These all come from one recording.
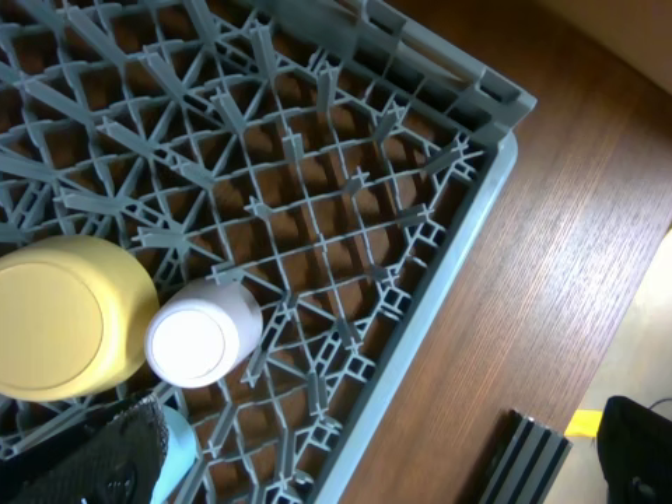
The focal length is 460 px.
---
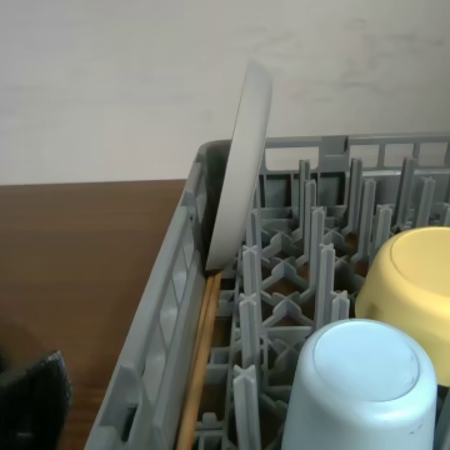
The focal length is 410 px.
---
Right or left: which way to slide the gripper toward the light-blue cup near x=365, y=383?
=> Right.
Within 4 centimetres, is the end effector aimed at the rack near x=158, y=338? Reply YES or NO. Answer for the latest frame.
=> NO
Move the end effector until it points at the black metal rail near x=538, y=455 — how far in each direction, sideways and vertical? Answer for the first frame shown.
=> You'd go 14.6 centimetres right and 27.6 centimetres down.
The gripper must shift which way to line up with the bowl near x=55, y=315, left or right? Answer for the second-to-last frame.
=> Left, judging by the image.
